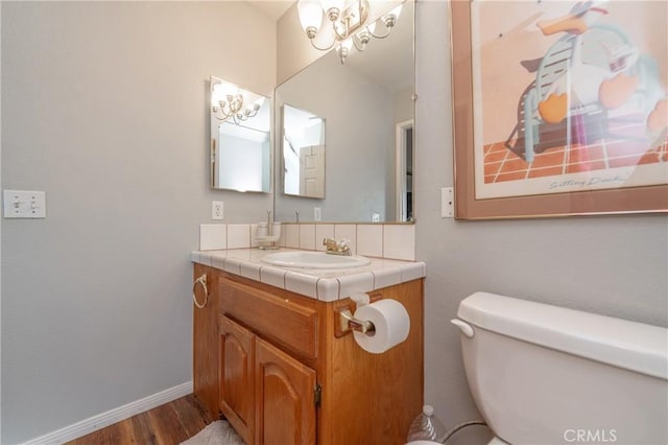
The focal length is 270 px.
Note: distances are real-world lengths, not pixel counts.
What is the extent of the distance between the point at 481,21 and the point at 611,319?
933 millimetres

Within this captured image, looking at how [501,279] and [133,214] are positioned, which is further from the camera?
[133,214]

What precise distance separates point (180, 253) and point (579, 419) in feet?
5.38

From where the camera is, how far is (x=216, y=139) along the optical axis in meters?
1.56

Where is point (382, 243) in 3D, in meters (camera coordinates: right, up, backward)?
(0.21, -0.09, -1.19)

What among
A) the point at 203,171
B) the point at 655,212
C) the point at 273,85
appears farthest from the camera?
the point at 273,85

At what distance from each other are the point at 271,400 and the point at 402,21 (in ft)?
4.97

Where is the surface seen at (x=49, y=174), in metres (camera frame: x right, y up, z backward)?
(-1.16, 0.19, -1.11)

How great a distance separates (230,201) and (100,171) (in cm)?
60

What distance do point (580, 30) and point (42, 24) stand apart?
1.89 metres

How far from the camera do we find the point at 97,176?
47.9 inches

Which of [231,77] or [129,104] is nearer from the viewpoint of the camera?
[129,104]

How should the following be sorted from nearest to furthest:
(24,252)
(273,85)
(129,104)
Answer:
(24,252), (129,104), (273,85)

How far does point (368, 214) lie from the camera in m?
1.26

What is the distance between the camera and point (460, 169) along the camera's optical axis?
3.08 ft

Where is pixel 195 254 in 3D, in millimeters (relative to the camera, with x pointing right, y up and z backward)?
(-734, -169, -1441)

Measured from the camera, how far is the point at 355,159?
1361mm

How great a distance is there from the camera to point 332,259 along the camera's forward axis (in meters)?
1.24

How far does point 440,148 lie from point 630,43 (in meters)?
0.50

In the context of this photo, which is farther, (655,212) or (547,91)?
(547,91)

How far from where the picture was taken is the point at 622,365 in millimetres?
522

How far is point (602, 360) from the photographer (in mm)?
541

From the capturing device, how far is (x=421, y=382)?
104 cm
